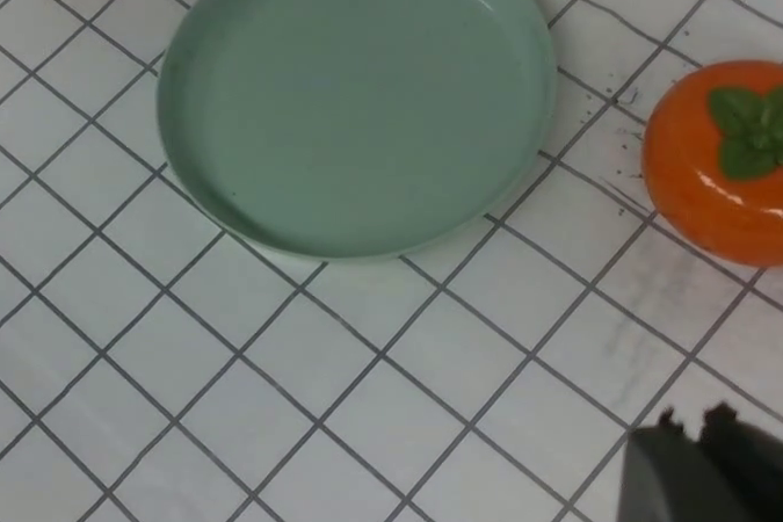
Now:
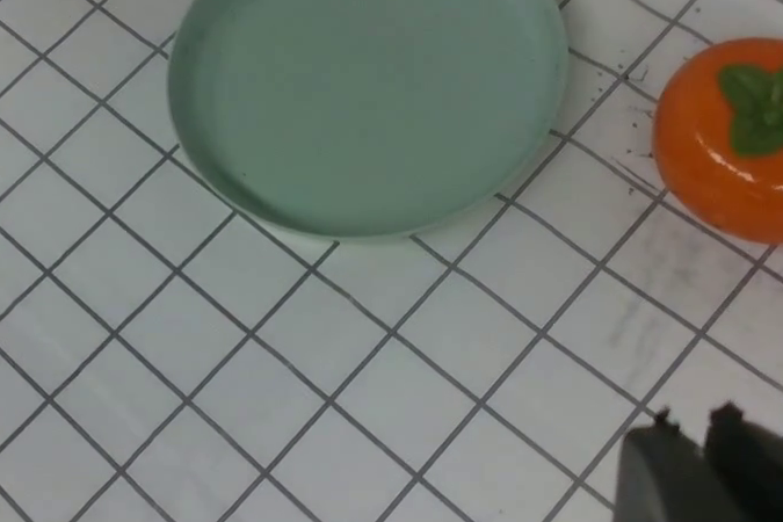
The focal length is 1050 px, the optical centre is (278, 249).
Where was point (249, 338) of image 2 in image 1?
[237, 358]
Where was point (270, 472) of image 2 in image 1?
[258, 495]
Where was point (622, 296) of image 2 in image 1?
[612, 318]
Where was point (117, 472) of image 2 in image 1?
[104, 494]
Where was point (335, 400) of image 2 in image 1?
[324, 422]
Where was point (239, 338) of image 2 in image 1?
[227, 358]
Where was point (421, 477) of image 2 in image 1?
[410, 500]
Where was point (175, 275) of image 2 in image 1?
[163, 294]
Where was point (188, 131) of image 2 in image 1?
[177, 150]
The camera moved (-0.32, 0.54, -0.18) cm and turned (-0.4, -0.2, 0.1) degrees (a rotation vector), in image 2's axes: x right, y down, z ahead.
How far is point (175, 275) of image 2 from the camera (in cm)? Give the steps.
Same point in image 1: (163, 294)
Lens distortion: small
Corrected for the turn = (163, 294) rotated by (0.4, 0.2, -0.1) degrees = (167, 287)
Shift in y = 287 - 275 = 12 px
Pixels from centre = 287 - 249 = 38 px
Depth = (focal length * move down - pixels from centre * move ahead) / shift = (1050 * 0.54 - 38 * (-0.18)) / 12 = (567 - (-6.84)) / 12 = 573.84 / 12 = 47.8 cm
